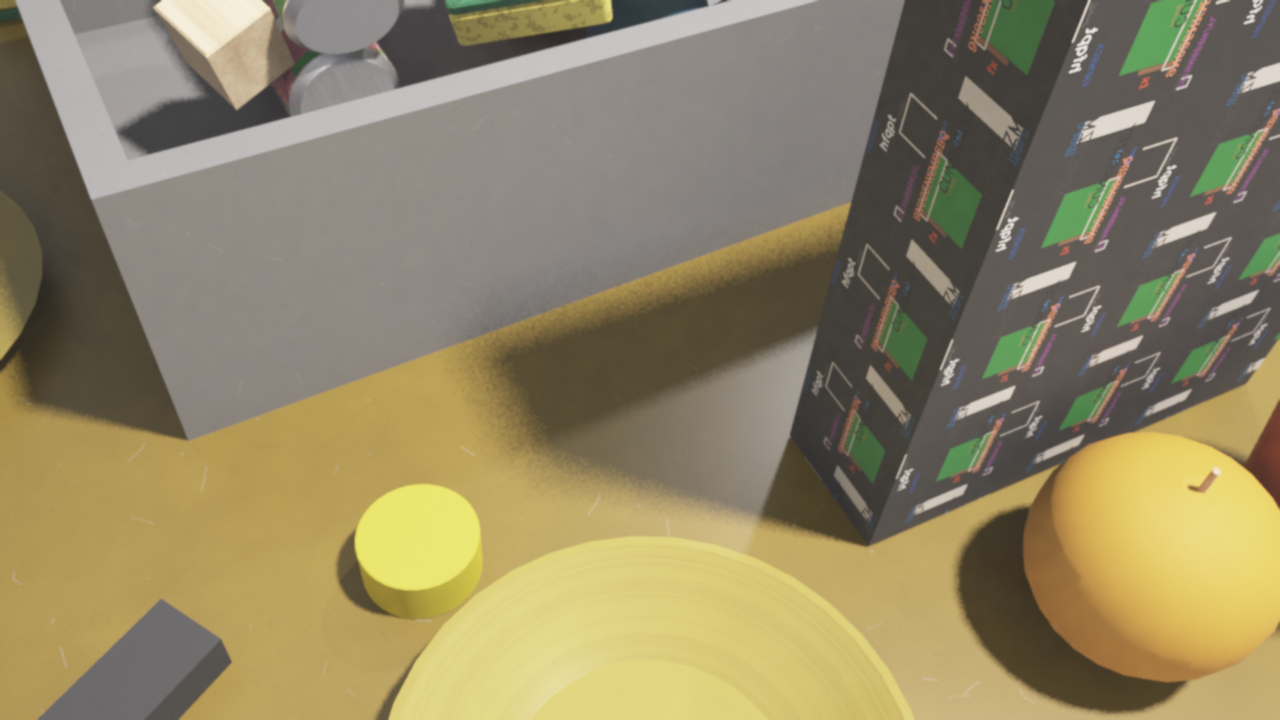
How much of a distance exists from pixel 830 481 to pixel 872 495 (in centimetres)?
2.8

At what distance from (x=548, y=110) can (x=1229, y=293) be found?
251 millimetres

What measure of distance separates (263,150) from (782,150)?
0.739 ft

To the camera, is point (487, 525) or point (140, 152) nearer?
point (487, 525)

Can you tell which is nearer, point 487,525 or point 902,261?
point 902,261

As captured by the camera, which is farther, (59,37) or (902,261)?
(59,37)

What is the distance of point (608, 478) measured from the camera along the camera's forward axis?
426 mm

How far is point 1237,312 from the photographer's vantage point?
0.414 metres

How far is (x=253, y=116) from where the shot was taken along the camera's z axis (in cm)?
55.1

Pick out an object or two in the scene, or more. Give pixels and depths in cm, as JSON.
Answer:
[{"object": "block", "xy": [228, 43], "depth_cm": 46.3}]

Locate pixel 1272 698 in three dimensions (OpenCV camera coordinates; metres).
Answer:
(0.216, 0.116, 0.382)

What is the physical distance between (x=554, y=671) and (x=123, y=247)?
193 millimetres

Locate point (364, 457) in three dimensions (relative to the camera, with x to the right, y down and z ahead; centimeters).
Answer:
(-10.5, 3.7, 42.5)

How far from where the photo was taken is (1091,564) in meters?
0.347

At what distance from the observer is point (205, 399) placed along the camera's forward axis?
0.415 m

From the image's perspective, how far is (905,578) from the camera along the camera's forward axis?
40.5cm

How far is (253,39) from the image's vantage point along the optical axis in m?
0.473

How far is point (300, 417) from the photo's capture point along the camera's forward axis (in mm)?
436
